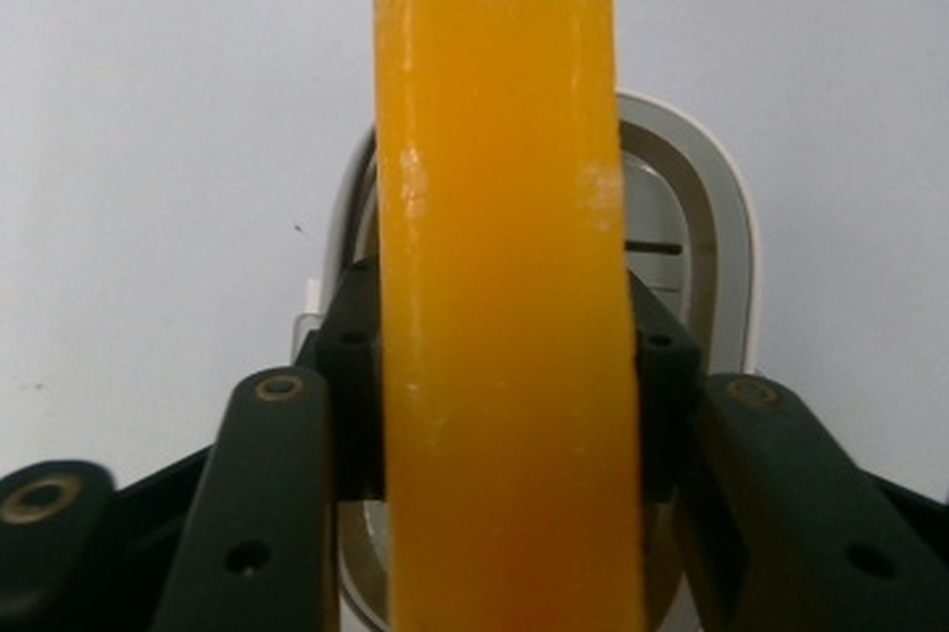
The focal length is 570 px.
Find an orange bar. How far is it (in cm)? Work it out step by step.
Position in the image: (510, 385)
Edge pixels: (384, 319), (629, 312)
Span in pixels = √((629 - 384)² + (319 - 312)²) = 245 px
True span ≈ 3.3 cm
Distance = focal length × true span / span in pixels = 570 × 3.3 / 245 = 7.7 cm
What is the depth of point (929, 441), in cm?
14.6
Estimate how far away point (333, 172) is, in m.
0.18
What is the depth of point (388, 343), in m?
0.08
